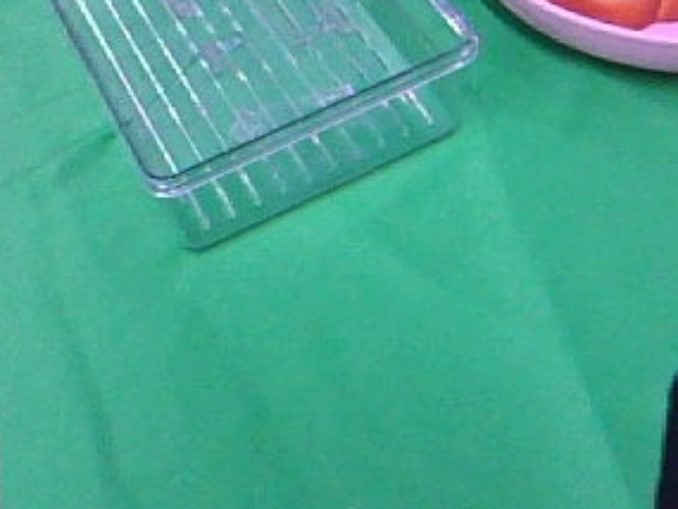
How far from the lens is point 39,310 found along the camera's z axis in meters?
0.43

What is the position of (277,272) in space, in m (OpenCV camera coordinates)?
(-0.023, 0.006, 0.435)

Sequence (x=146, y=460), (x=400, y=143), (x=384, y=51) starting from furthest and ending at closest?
(x=384, y=51)
(x=400, y=143)
(x=146, y=460)

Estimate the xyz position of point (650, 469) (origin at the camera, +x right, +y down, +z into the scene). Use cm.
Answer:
(9.8, 6.7, 38.0)

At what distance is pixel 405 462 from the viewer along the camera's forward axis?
38.8 cm

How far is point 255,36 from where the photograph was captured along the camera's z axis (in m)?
0.51

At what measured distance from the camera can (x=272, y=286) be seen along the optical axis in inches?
16.99

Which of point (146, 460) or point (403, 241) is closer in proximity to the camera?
point (146, 460)

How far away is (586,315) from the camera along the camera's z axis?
41.3cm

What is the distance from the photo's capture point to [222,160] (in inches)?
15.90

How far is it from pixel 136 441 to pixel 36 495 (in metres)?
0.04

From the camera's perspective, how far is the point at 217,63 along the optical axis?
499mm

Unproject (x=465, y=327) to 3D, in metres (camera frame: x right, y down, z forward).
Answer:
(0.044, 0.025, 0.415)

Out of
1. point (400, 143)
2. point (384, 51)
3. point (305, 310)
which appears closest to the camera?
point (305, 310)

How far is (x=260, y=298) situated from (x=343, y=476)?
7.5cm

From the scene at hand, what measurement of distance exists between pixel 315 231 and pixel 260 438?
85mm

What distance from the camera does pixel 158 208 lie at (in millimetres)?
457

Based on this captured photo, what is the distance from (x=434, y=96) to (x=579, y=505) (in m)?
0.16

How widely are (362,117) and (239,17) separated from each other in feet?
0.37

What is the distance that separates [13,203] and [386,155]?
0.15 m

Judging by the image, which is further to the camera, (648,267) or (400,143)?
(400,143)

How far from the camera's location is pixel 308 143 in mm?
429

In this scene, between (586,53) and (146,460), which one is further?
(586,53)
